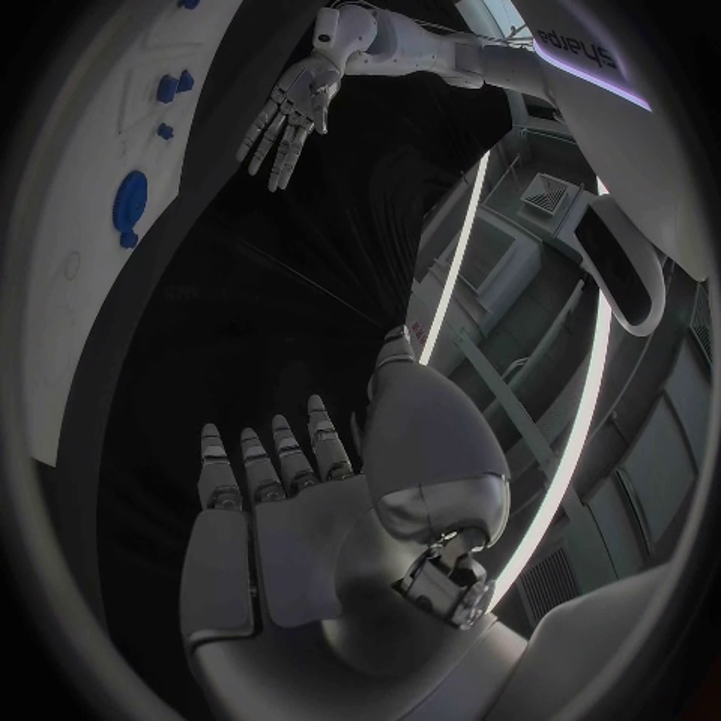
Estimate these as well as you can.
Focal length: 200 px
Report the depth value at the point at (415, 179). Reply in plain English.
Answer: The camera sees the point at (415, 179) at a depth of 42.4 in.
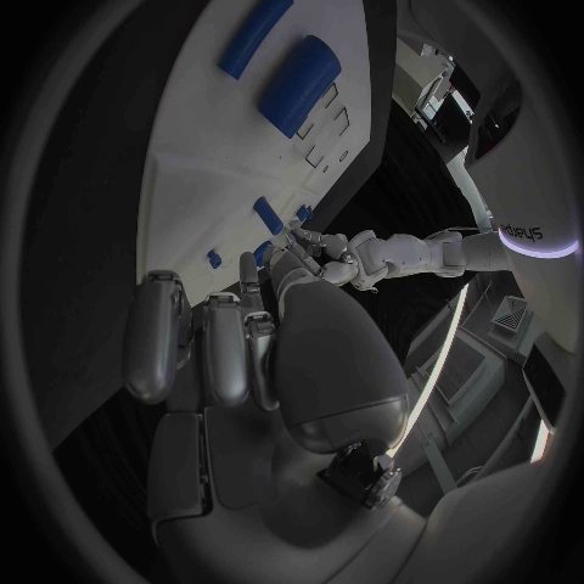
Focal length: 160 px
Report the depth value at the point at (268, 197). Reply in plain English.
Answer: The camera sees the point at (268, 197) at a depth of 7.1 in.
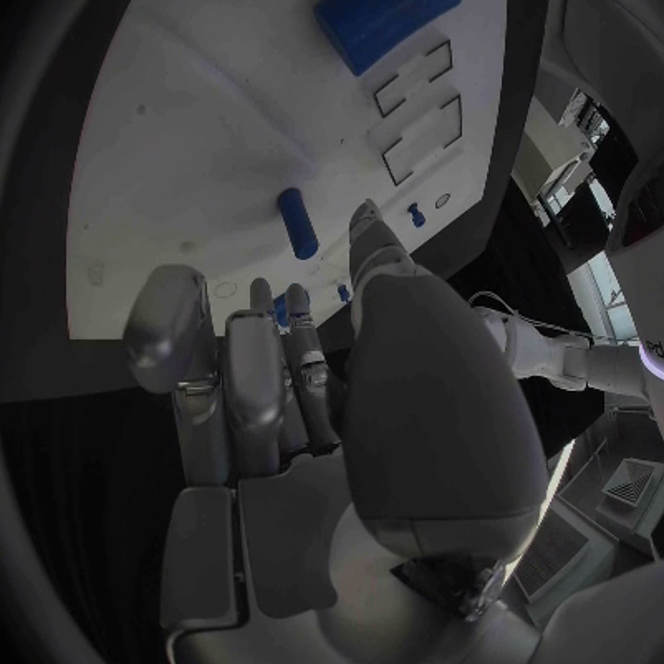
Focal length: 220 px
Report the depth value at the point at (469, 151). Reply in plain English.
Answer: The camera sees the point at (469, 151) at a depth of 7.0 in.
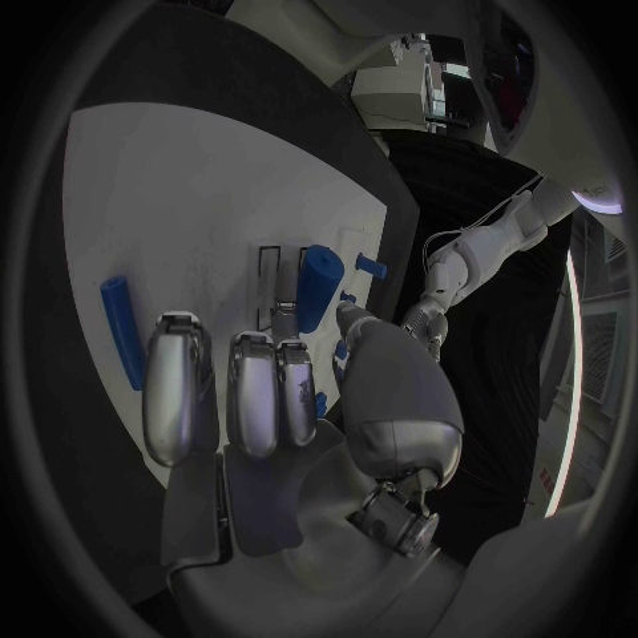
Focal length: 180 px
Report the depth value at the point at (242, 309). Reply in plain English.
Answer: The camera sees the point at (242, 309) at a depth of 5.2 in.
